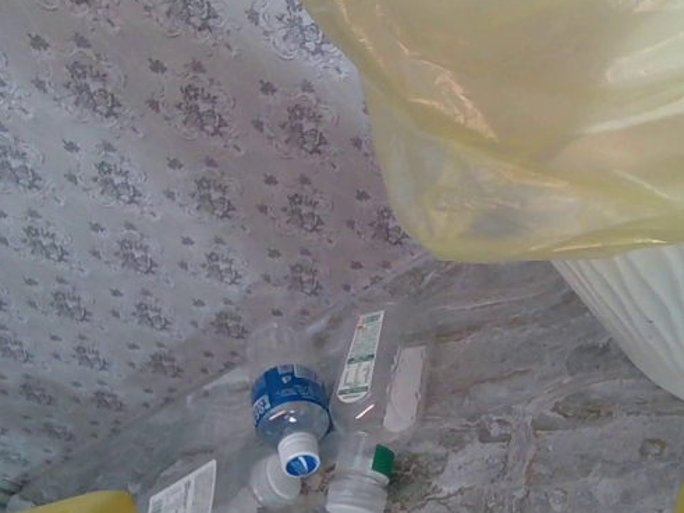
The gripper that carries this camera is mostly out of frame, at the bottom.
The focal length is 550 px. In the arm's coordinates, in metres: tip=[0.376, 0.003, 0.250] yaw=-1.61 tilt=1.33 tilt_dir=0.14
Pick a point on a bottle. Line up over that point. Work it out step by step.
Bottle: at (289, 396)
Where the gripper would land: below the image
Error right in the image ≈ -0.227 m
Error up in the image ≈ 0.232 m
Image right, in the arm's axes = (cos(yaw), sin(yaw)) = (cos(-1.61), sin(-1.61)) = (-0.039, -0.999)
Image up, in the arm's axes = (-sin(yaw), cos(yaw)) = (0.999, -0.039)
Move = error right * image right + error up * image up = -0.227 * (-0.039, -0.999) + 0.232 * (0.999, -0.039) = (0.241, 0.218) m
New position = tip + move = (0.376, 0.003) + (0.241, 0.218) = (0.617, 0.221) m
Distance to move = sqrt(0.241^2 + 0.218^2) = 0.325 m
Lined up already (within 0.02 m)? 0.325 >= 0.02, so no
